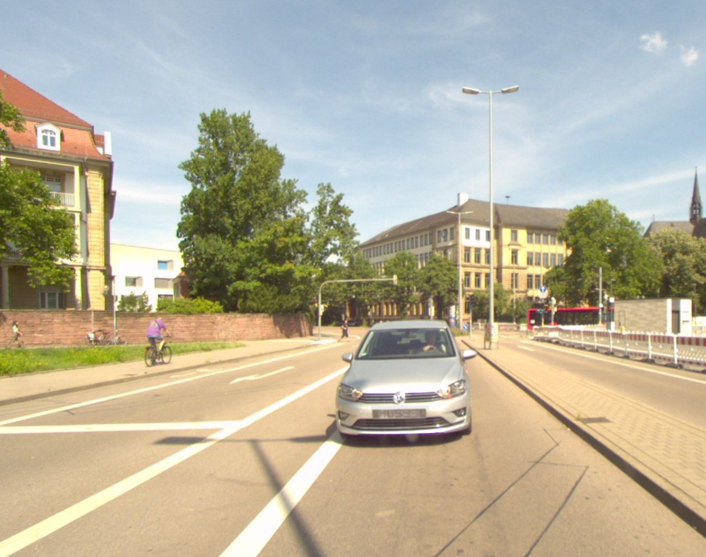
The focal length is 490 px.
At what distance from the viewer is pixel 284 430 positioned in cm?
802

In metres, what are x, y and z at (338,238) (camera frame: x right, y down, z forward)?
(-0.90, -3.60, 48.46)

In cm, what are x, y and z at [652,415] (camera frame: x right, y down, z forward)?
(507, 229, 743)

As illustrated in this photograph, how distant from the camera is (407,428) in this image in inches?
222

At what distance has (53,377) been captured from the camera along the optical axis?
54.7 feet

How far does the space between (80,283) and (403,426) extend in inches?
1723

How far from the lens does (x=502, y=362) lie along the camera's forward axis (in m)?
16.3

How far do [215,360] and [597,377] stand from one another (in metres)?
16.4

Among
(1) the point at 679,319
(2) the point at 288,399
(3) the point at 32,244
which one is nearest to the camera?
(2) the point at 288,399

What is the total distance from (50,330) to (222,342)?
9.87m

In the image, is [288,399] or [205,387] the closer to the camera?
[288,399]

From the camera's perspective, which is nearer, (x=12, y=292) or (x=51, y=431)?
(x=51, y=431)

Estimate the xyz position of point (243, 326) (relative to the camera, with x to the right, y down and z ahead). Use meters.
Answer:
(-8.53, 4.10, 42.22)

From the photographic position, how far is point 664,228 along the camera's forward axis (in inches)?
2883

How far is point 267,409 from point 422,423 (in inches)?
191

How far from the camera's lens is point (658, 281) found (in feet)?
235

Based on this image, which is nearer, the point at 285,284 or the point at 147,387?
the point at 147,387

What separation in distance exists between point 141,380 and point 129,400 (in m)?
4.01

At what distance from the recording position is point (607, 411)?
7314 millimetres

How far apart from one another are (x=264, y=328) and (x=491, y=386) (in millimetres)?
34678

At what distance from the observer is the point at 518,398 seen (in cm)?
960

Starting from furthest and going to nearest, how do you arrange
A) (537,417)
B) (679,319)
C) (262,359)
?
(679,319) → (262,359) → (537,417)

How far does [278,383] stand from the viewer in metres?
14.4
